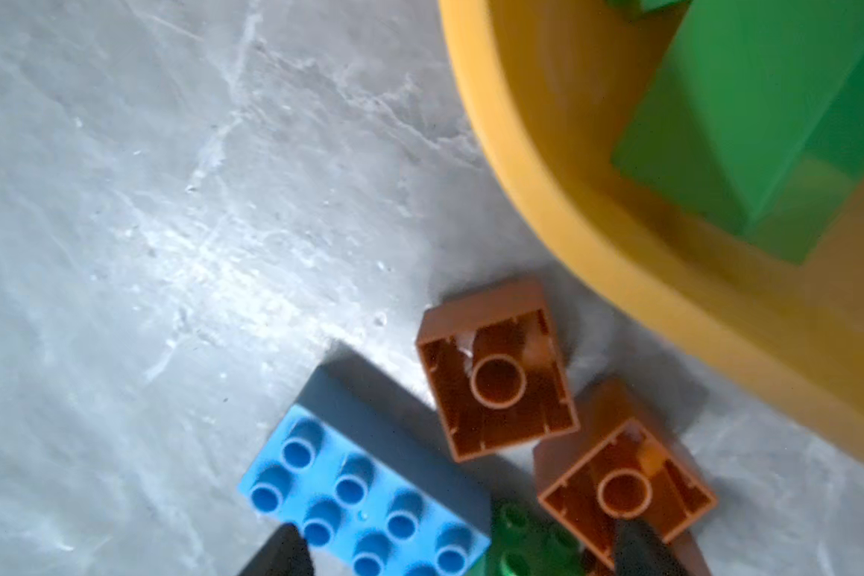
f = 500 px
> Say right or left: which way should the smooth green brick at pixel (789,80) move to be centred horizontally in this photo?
left
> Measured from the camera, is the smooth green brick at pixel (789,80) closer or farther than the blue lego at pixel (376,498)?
closer
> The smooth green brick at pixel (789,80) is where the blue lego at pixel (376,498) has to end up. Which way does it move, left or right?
right
